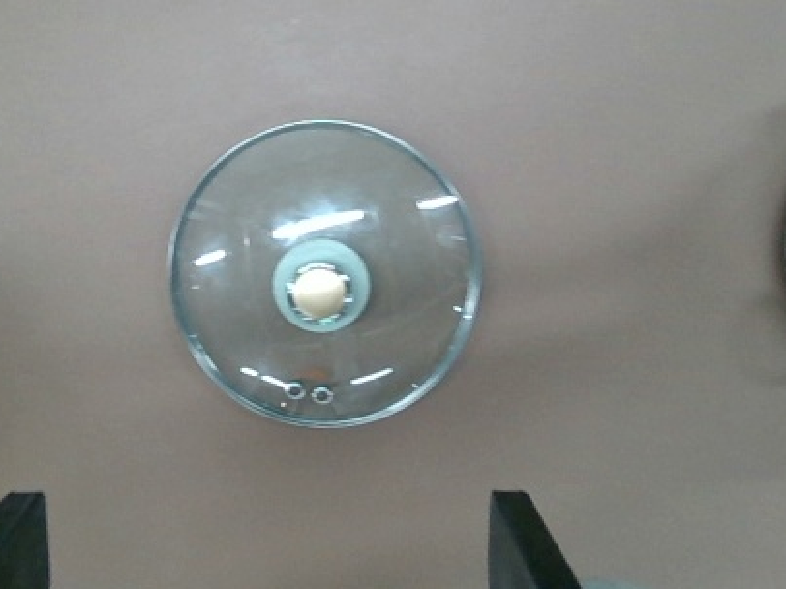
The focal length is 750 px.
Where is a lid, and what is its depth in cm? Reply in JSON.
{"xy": [326, 250], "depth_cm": 54.6}
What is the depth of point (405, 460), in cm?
59.6
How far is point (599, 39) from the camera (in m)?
0.557
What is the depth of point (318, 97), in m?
0.572
